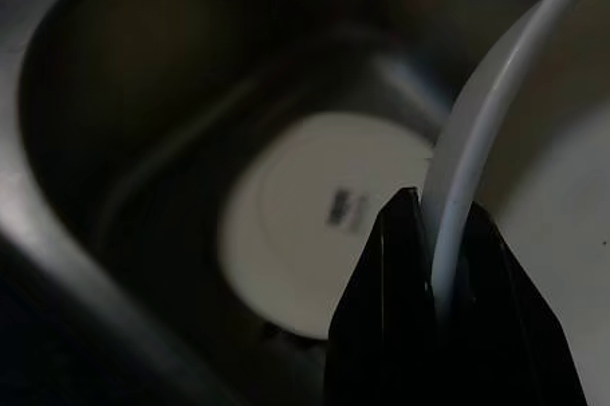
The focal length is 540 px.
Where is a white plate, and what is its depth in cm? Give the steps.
Position in the image: (311, 215)
Endpoints: (252, 308), (368, 115)
Apparent size = √((368 − 252)² + (308 − 115)²) = 225 px
Real size ≈ 15.8 cm
Depth = focal length × real size / apparent size = 540 × 15.8 / 225 = 37.9 cm
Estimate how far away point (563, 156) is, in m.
0.13
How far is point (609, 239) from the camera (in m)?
0.14
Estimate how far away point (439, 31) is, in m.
0.45
